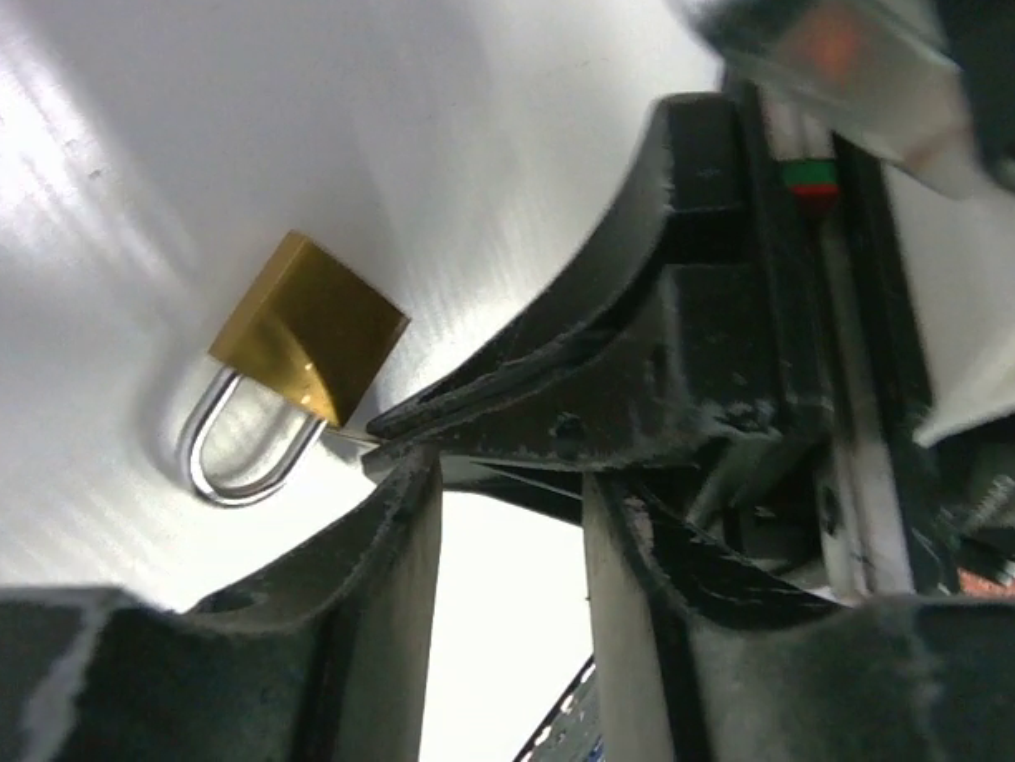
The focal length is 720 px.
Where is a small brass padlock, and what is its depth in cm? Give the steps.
Position in the image: (310, 331)
Opposite edges: (198, 496), (354, 274)
Size in pixels = √((354 − 198)² + (496 − 274)²) = 271 px
Real size ≈ 5.9 cm
Distance = focal length × real size / size in pixels = 720 × 5.9 / 271 = 15.7 cm
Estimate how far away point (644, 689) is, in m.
0.078
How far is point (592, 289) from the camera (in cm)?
12.0
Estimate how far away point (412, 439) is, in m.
0.162
